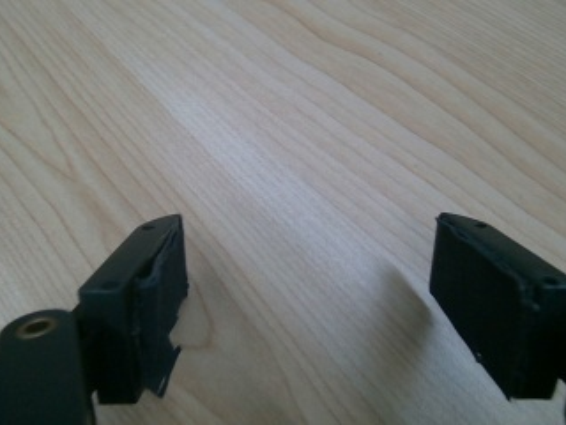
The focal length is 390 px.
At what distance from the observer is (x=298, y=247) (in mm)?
114

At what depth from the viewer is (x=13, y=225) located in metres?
0.11

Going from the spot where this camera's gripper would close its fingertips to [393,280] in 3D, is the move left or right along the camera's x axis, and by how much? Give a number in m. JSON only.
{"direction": "right", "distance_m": 0.025}

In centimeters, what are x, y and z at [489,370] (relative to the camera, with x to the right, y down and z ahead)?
(3.9, 3.0, 7.2)

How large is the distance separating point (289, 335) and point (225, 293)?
2.1cm

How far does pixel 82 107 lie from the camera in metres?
0.13

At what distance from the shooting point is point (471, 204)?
0.412 ft

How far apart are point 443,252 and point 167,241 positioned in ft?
0.20

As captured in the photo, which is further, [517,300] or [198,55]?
[198,55]

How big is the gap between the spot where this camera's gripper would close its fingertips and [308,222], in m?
0.006

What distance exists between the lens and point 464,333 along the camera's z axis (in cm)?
8.0

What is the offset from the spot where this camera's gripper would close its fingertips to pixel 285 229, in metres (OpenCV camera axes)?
(-0.006, -0.001, 0.004)

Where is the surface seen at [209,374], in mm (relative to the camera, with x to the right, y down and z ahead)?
(-18, 41, 96)

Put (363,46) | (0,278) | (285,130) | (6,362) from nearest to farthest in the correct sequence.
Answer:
1. (6,362)
2. (0,278)
3. (285,130)
4. (363,46)

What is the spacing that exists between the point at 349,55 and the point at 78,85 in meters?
0.10

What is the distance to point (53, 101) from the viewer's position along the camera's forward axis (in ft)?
0.43

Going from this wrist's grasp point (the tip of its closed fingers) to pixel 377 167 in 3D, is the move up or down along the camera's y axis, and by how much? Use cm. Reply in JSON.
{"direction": "up", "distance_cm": 2.2}

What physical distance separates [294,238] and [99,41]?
0.354ft

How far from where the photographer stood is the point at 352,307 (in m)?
0.11

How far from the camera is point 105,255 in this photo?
0.355 ft

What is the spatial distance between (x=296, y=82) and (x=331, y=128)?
0.02m

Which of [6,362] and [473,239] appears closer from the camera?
[6,362]

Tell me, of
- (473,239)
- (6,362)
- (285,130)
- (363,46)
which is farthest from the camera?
(363,46)

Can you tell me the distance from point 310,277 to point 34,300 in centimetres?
7.5

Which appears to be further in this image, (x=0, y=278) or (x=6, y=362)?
(x=0, y=278)

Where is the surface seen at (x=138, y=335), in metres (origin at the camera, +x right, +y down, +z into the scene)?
(-0.024, 0.021, 0.064)

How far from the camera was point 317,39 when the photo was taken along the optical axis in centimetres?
15.6
